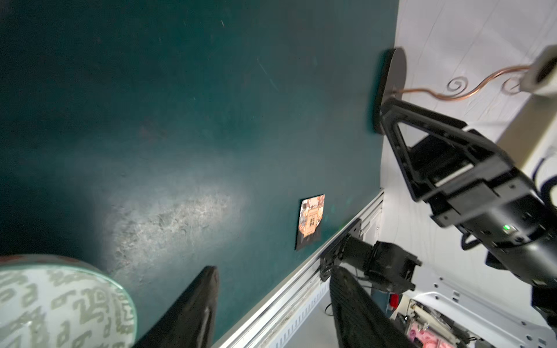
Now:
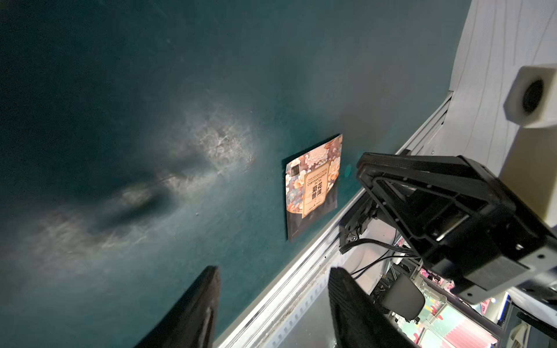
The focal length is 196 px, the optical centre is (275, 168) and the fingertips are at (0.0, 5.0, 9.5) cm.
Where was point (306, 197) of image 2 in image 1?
[307, 224]
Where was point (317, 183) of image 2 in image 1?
[312, 217]
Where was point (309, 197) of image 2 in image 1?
[308, 225]
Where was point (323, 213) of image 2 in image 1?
[313, 240]
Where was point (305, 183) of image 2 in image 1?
[308, 215]
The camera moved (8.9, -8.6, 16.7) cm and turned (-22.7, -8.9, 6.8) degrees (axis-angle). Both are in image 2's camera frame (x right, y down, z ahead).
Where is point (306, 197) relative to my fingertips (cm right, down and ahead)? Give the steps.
In image 1: (307, 224)
Lens distortion: small, but non-square pixels can throw off triangulation
Depth ≈ 19.3 cm
Right of the camera ≈ 3.0 cm
Down from the camera ≈ 2.7 cm
Offset = (right, down, depth) − fingertips = (3.0, 2.7, 19.3) − (0.0, 5.0, 9.5) = (3.0, -2.3, 9.8) cm
Between the fingers? no
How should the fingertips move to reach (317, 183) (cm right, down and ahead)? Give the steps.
In image 1: (312, 217)
Lens distortion: small, but non-square pixels can throw off triangulation
Depth ≈ 19.4 cm
Right of the camera = (x − centre x) × depth ÷ focal length = (317 − 275) × 19.4 ÷ 196 = 4.2 cm
Down from the camera = (y − centre y) × depth ÷ focal length = (183 − 168) × 19.4 ÷ 196 = 1.5 cm
Offset = (right, down, depth) − fingertips = (4.2, 1.5, 19.4) − (0.0, 5.0, 9.5) = (4.2, -3.5, 9.9) cm
Between the fingers? no
